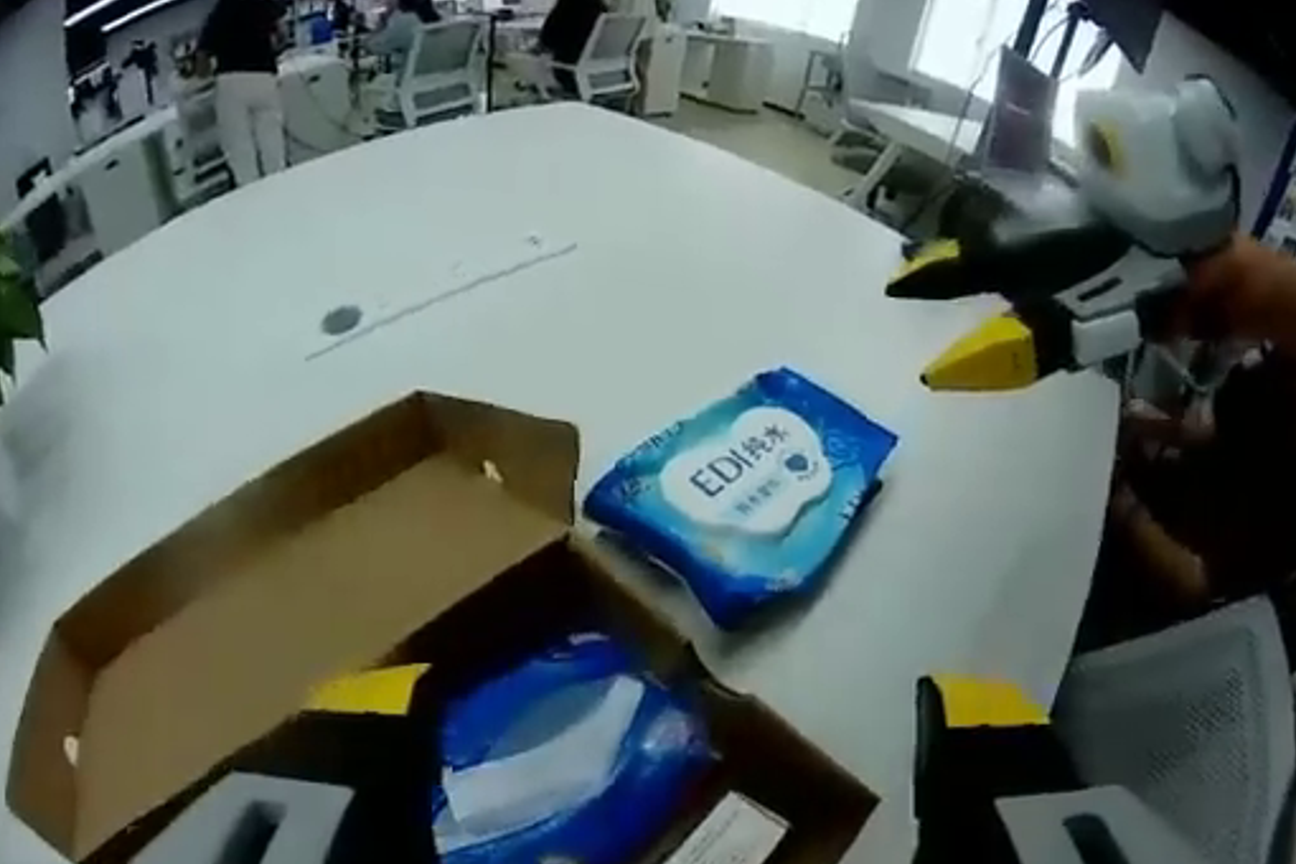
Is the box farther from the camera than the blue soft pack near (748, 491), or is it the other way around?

blue soft pack

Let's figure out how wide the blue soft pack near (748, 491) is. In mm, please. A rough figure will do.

115

